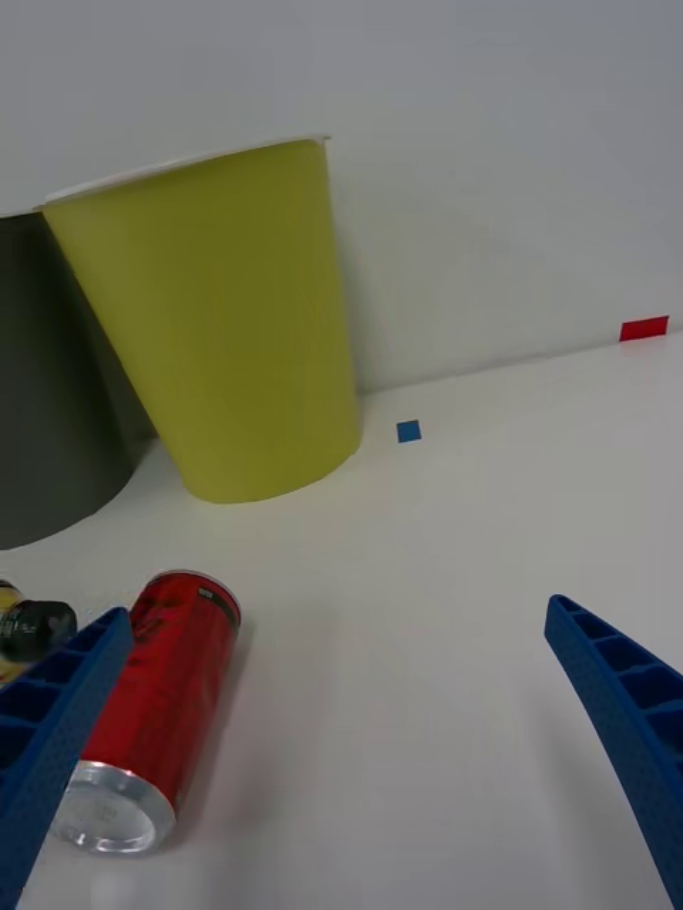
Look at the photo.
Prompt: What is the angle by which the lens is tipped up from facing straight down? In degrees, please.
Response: 63

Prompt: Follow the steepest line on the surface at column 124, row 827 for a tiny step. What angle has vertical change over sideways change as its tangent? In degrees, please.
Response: 89

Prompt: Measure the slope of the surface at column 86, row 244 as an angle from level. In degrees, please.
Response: 83

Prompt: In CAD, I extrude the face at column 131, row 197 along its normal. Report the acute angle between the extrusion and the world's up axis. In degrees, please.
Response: 86

